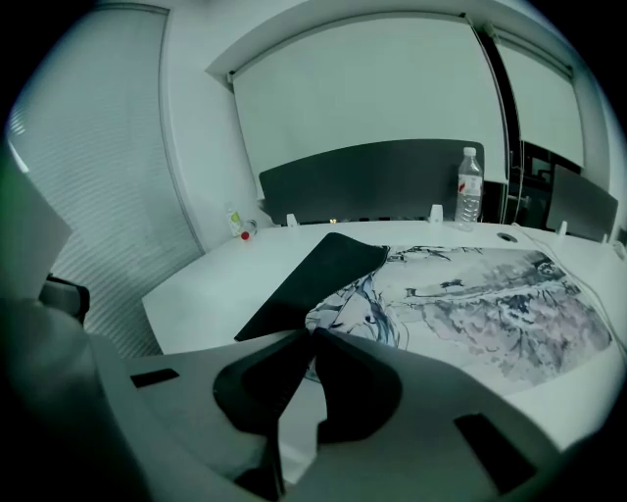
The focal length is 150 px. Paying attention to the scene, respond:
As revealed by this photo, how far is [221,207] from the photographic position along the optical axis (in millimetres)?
663

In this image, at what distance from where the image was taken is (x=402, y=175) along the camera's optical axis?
0.372 m

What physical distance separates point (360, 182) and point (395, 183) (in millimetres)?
110

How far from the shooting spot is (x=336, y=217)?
0.532m

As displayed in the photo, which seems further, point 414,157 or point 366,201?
point 366,201

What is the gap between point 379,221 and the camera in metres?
0.483

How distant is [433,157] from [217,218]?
0.881 m

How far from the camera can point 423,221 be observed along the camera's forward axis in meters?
0.412

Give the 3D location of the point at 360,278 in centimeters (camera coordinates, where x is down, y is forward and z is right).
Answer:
(4.3, 24.7, 8.2)

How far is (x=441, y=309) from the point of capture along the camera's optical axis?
0.154 metres

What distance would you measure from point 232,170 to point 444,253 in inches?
37.32

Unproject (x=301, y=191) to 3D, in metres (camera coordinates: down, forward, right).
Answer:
(-0.233, 0.532, -0.041)

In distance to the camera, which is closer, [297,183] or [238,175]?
[297,183]

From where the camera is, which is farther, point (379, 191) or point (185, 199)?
point (185, 199)

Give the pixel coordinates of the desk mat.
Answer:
(490, 304)

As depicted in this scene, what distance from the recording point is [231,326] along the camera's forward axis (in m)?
0.204

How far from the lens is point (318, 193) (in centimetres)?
51.0

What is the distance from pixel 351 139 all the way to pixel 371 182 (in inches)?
10.56
